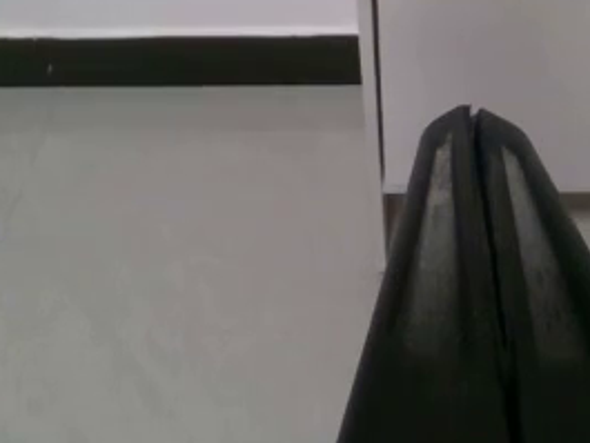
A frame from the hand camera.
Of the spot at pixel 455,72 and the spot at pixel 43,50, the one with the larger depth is the spot at pixel 43,50.
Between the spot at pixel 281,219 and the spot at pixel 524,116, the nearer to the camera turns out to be the spot at pixel 524,116.
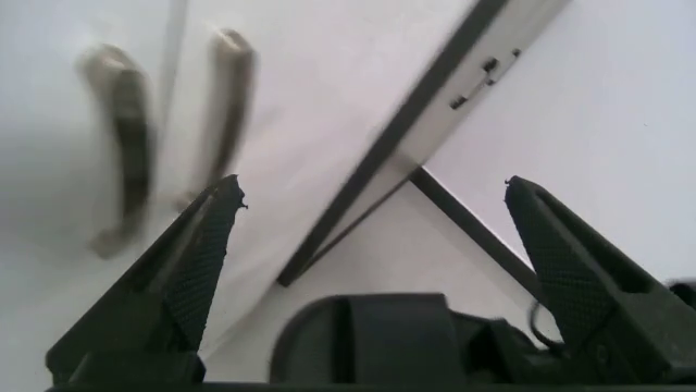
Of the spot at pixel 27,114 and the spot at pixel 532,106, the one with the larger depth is the spot at pixel 532,106.
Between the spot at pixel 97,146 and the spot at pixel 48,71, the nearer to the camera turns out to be the spot at pixel 48,71.
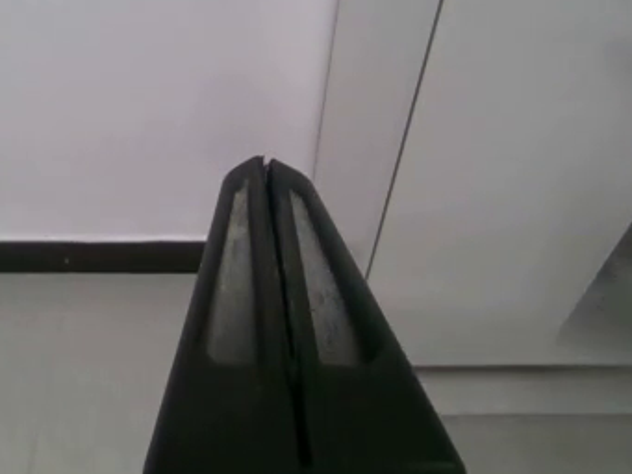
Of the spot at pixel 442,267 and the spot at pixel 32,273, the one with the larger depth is the spot at pixel 32,273.
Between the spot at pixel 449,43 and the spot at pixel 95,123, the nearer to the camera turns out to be the spot at pixel 449,43.
